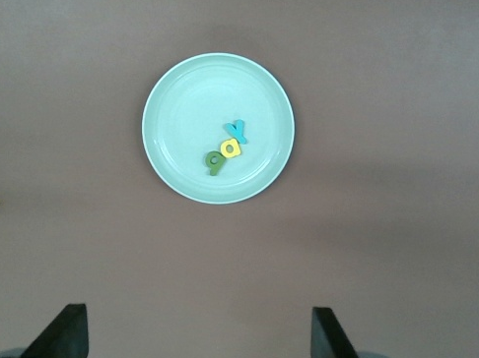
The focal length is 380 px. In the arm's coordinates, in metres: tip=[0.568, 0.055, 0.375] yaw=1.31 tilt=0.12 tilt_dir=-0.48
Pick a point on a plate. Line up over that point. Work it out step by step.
Plate: at (196, 95)
Where the gripper would land: (224, 157)
Error right in the image ≈ -0.036 m
Error up in the image ≈ 0.085 m
Image right, in the arm's axes = (cos(yaw), sin(yaw)) = (cos(1.31), sin(1.31)) = (0.258, 0.966)
Image up, in the arm's axes = (-sin(yaw), cos(yaw)) = (-0.966, 0.258)
Move = error right × image right + error up × image up = -0.036 × (0.258, 0.966) + 0.085 × (-0.966, 0.258) = (-0.091, -0.013) m
Target = tip + move = (0.568, 0.055) + (-0.091, -0.013) = (0.477, 0.042) m
Distance to move = √((-0.091)² + (-0.013)²) = 0.092 m
Lined up before the move (within 0.02 m)? 0.092 ≥ 0.02, so no
